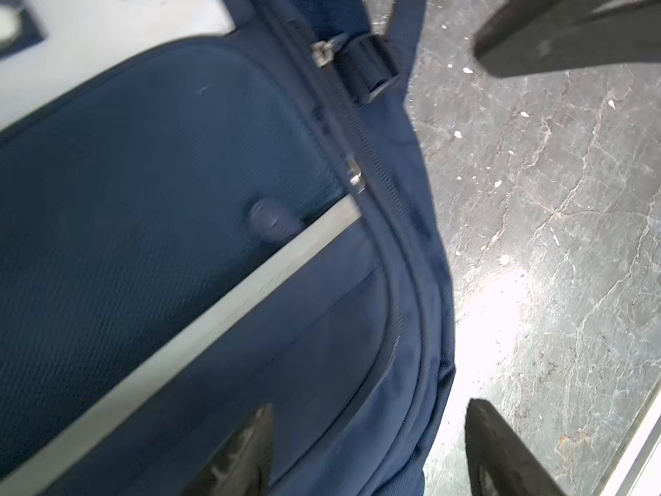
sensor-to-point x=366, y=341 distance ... 15.0 cm
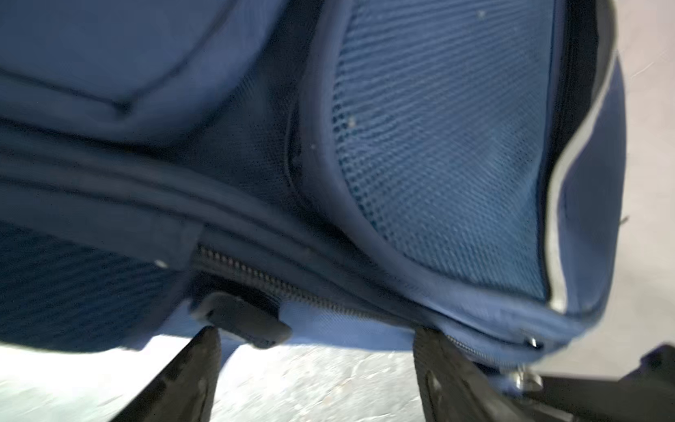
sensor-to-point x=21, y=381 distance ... 11.8 cm
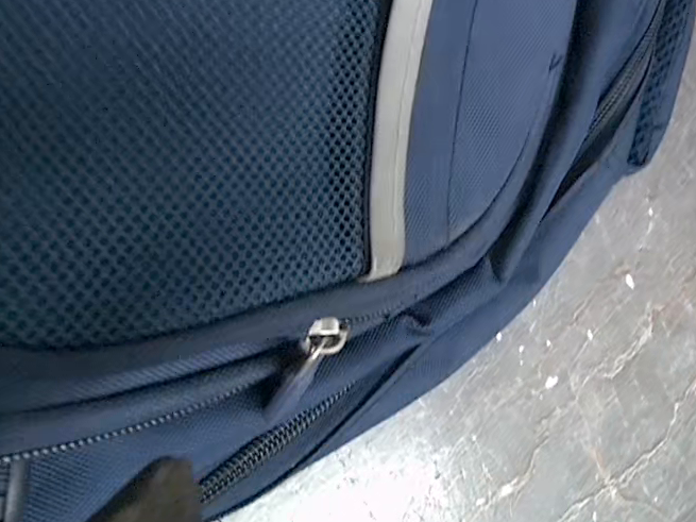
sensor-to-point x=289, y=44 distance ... 13.5 cm
